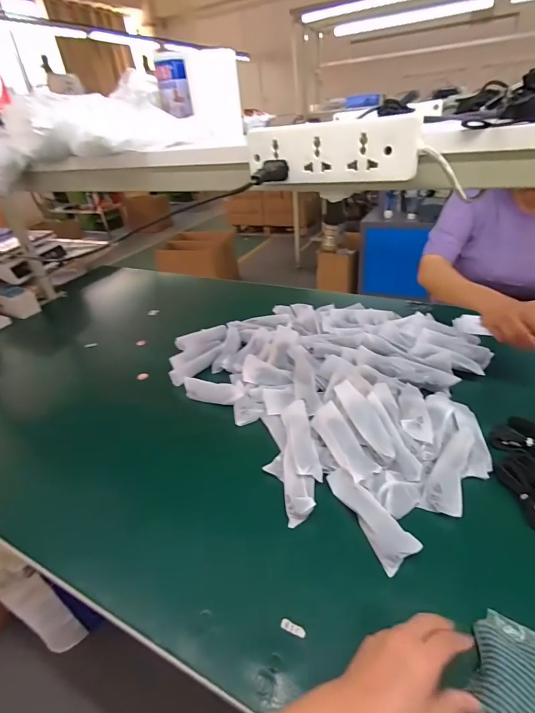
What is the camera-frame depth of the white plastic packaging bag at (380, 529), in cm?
51.7
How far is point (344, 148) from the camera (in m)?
0.336
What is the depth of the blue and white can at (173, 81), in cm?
60.2
